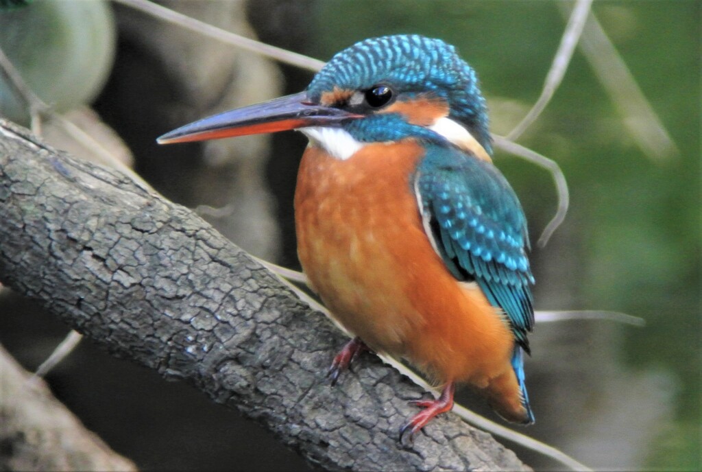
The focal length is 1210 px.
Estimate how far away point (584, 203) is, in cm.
39.5
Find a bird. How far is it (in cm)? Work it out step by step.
Location: (407, 217)
Opposite edges: (334, 57), (505, 419)
Size in the image = √((505 − 334)² + (419 − 57)²) = 400 px
Real size ≈ 10.0 cm
Depth = focal length × real size ÷ size in the image = 1210 × 10.0 ÷ 400 = 30.2 cm
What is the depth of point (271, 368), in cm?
29.3
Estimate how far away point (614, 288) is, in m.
0.394
